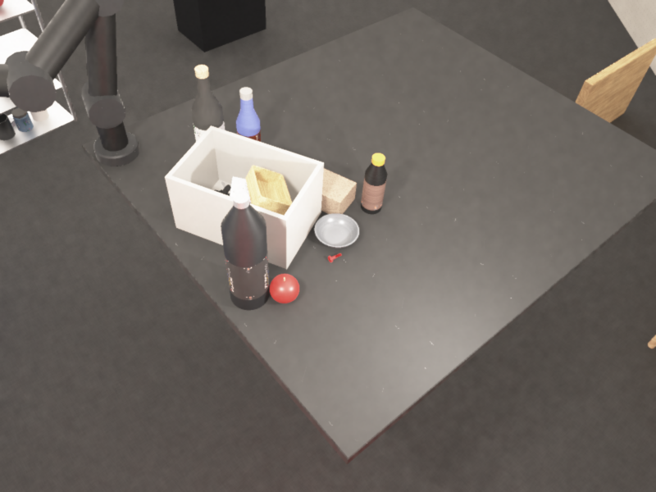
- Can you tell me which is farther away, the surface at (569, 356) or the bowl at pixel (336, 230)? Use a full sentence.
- Measured from the camera, the farther of the surface at (569, 356) and the bowl at pixel (336, 230) is the surface at (569, 356).
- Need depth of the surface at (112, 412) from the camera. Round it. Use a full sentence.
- The surface at (112, 412) sits 209 cm from the camera.
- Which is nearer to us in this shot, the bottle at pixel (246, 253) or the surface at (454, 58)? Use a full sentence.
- Between the bottle at pixel (246, 253) and the surface at (454, 58), the one closer to the camera is the bottle at pixel (246, 253).
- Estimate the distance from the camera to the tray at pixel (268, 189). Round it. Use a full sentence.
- The distance from the camera to the tray at pixel (268, 189) is 139 cm.
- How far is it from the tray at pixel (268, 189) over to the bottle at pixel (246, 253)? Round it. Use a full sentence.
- In the real scene, the tray at pixel (268, 189) and the bottle at pixel (246, 253) are separated by 30 cm, point to point.
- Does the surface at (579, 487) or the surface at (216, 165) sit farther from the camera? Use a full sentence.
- Between the surface at (579, 487) and the surface at (216, 165), the object deeper in the scene is the surface at (579, 487).
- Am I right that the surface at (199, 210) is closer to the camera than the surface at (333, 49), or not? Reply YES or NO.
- YES
